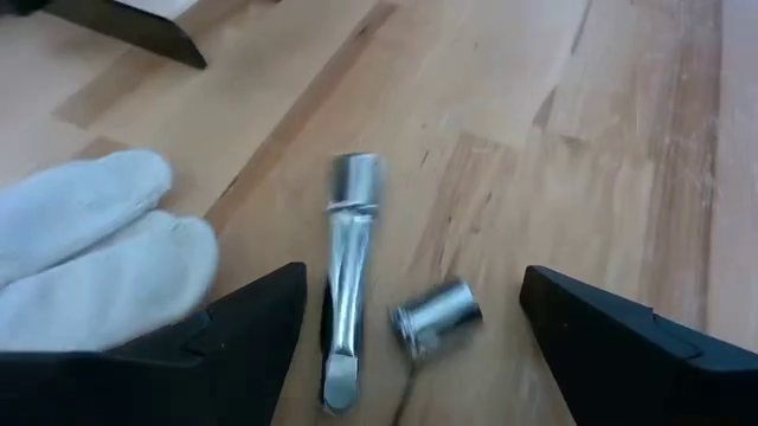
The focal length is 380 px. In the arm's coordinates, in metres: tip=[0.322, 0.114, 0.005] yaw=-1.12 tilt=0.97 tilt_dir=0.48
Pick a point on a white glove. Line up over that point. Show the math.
White glove: pixel (109, 264)
Going straight down, the gripper lands at: (417, 286)
Error right in the image ≈ -0.087 m
Error up in the image ≈ 0.003 m
Image right, in the arm's axes = (cos(yaw), sin(yaw)) = (cos(-1.12), sin(-1.12)) = (0.436, -0.900)
Image up, in the arm's axes = (-sin(yaw), cos(yaw)) = (0.900, 0.436)
Move = error right · image right + error up · image up = -0.087 · (0.436, -0.900) + 0.003 · (0.900, 0.436) = (-0.035, 0.080) m
Target = tip + move = (0.322, 0.114) + (-0.035, 0.080) = (0.287, 0.194) m
Length of the move = √((-0.035)² + 0.080²) = 0.087 m
Already lined up (within 0.02 m)? 0.087 ≥ 0.02, so no
